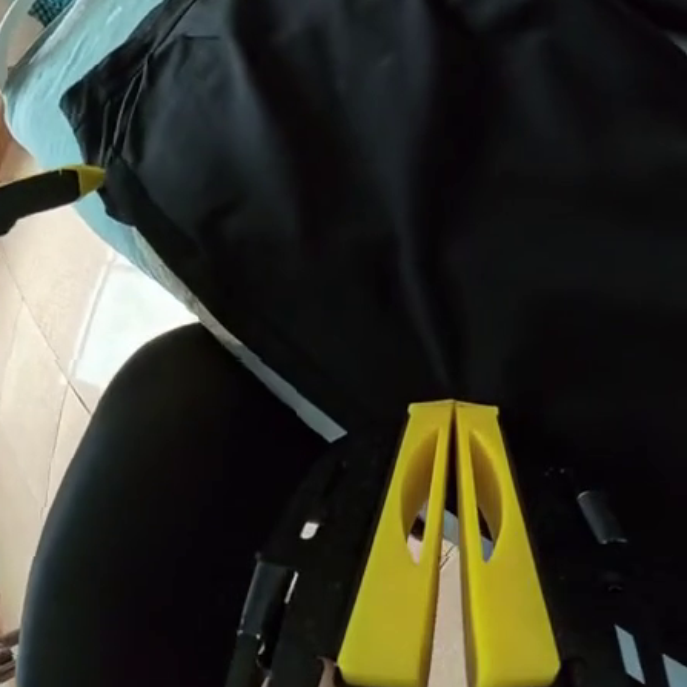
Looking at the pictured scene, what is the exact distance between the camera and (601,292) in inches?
6.10

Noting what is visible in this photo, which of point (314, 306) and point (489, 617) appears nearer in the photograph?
point (489, 617)

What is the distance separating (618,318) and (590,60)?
0.126m

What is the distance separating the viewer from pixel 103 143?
0.302 m

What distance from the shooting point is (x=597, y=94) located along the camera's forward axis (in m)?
0.160

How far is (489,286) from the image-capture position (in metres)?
0.176

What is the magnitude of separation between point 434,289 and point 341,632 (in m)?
0.151

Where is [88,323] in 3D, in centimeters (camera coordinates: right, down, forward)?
(-80.6, -8.8, 127.8)

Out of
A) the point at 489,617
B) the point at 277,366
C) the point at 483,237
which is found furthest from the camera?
the point at 277,366

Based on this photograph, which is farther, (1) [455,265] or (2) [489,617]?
(1) [455,265]

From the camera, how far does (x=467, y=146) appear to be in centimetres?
18.5

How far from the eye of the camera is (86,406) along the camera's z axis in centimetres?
123.7

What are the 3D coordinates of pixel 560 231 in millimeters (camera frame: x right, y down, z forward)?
(88, -51, 165)

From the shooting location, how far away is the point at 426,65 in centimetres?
19.5

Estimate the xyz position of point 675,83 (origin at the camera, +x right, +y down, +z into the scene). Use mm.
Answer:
(143, -133, 145)

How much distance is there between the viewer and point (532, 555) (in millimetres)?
65

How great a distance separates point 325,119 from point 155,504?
0.747 ft

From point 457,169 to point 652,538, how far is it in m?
0.184

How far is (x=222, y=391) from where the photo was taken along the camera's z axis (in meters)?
0.261

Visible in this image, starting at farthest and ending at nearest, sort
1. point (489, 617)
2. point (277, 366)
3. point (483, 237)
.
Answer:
1. point (277, 366)
2. point (483, 237)
3. point (489, 617)

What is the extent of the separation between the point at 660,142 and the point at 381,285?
0.470ft

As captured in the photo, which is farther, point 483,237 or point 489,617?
point 483,237

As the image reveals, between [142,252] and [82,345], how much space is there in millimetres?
1206
